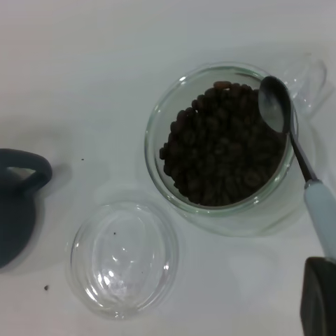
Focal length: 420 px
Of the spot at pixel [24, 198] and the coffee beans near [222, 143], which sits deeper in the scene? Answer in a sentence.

The spot at pixel [24, 198] is further.

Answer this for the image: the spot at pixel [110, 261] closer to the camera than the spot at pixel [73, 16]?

Yep.

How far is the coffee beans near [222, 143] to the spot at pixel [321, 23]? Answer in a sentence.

I'd say 13.0 cm.

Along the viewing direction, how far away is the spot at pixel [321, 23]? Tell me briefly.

Looks like 30.1 cm.

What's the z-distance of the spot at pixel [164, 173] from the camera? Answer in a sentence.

Its depth is about 24.5 cm.

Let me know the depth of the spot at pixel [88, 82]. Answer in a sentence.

It's 37.4 cm away.

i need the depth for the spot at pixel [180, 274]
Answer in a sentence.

It's 29.9 cm away.

